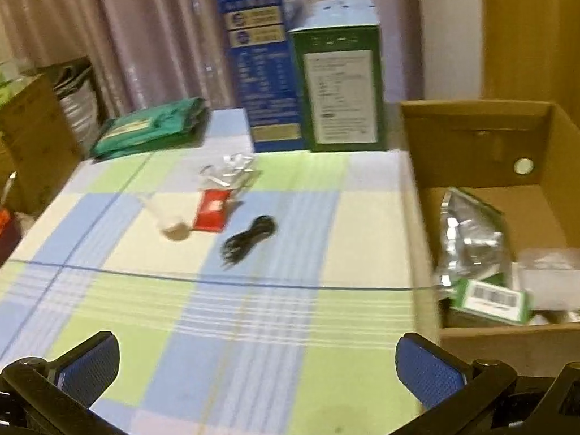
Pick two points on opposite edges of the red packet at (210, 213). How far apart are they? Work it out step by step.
Real size ≈ 6.1 cm
Edge pixels: (207, 231), (215, 189)
Size in pixels = √((215 - 207)² + (231 - 189)²) = 43 px
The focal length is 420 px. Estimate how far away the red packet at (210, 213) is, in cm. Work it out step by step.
Distance = focal length × real size / size in pixels = 420 × 6.1 / 43 = 59.6 cm
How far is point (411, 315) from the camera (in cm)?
40.4
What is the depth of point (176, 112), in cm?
77.1
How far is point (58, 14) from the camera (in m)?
1.587
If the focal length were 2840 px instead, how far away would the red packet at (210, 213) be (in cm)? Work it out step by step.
Distance = focal length × real size / size in pixels = 2840 × 6.1 / 43 = 402.9 cm
